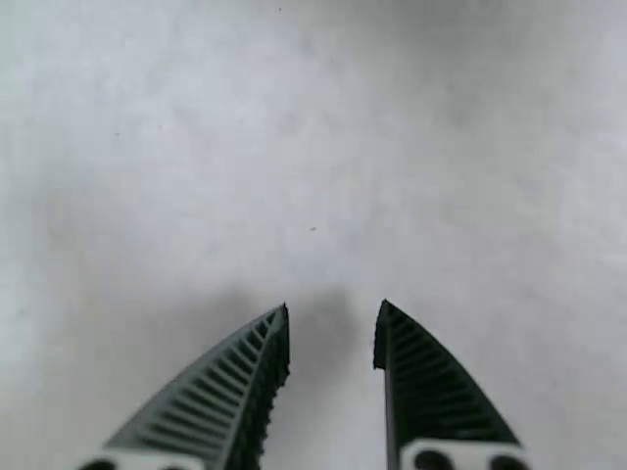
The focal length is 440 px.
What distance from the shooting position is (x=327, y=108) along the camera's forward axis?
0.514ft

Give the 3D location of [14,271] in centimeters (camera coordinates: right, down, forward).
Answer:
(-10.8, 1.3, 15.9)

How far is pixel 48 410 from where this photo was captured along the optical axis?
149mm

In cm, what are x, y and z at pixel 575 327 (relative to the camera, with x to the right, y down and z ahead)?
(7.9, 2.8, 13.5)

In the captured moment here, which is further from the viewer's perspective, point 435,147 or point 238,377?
point 435,147

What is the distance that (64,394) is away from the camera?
14.9 cm

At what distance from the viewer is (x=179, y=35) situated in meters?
0.169

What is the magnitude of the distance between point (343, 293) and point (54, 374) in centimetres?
10.2

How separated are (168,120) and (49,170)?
0.159 feet

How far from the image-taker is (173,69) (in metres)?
0.167

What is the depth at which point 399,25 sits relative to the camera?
0.159m

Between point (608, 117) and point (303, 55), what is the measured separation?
106 millimetres

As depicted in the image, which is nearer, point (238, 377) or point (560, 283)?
point (238, 377)

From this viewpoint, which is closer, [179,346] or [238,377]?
[238,377]

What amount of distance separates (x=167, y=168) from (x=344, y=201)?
6.5 cm

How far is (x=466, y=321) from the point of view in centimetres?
13.8

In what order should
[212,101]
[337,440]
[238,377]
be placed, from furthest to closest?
[212,101] → [337,440] → [238,377]

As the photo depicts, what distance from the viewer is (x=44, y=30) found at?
0.178 meters

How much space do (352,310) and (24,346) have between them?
0.374 ft

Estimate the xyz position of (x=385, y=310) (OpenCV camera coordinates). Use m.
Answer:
(0.019, 0.020, 0.121)

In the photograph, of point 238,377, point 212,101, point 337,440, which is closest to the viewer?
point 238,377

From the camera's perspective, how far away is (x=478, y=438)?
3.11 inches

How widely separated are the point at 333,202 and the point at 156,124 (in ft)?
0.238
